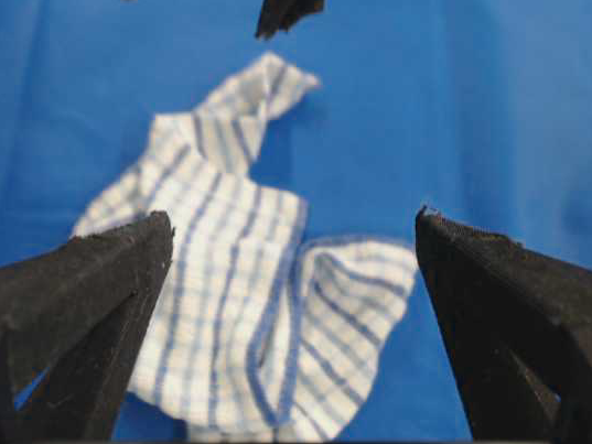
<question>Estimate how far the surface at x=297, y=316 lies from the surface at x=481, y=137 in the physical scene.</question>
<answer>Around 15.7 centimetres.</answer>
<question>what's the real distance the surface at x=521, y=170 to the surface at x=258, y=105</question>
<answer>Around 15.9 centimetres.</answer>
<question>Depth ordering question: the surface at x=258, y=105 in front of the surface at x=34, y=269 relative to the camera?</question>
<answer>No.</answer>
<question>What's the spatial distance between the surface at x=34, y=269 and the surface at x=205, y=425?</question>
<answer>Around 23.2 centimetres.</answer>
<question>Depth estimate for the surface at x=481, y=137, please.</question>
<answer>Around 41.9 centimetres.</answer>
